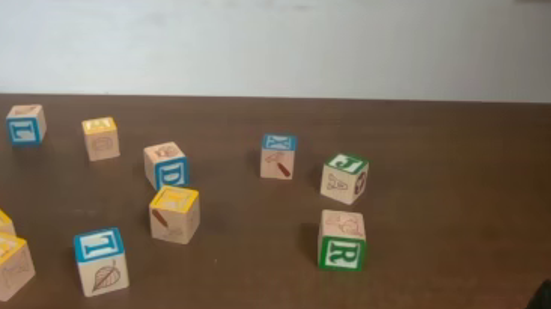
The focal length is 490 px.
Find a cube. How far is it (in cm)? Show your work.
Pixel: (98, 246)
Endpoints: (94, 231), (108, 291)
Size in the image = √((108 - 94)² + (291 - 231)²) = 62 px
Real size ≈ 4.1 cm
Depth = focal length × real size / size in the image = 490 × 4.1 / 62 = 32.4 cm
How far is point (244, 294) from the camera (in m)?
0.332
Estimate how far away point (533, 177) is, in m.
0.474
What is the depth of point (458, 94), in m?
0.632
